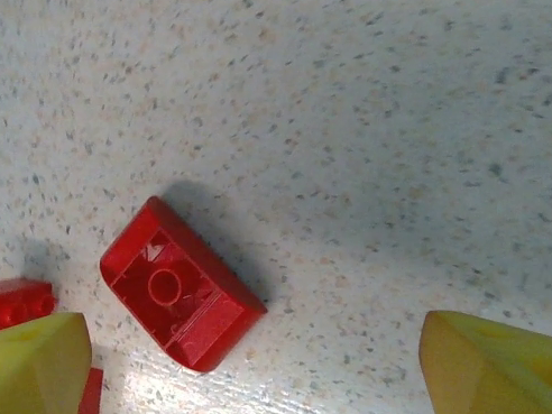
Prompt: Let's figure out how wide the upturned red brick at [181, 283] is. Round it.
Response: 4 centimeters

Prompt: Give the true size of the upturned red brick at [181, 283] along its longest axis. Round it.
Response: 6 centimeters

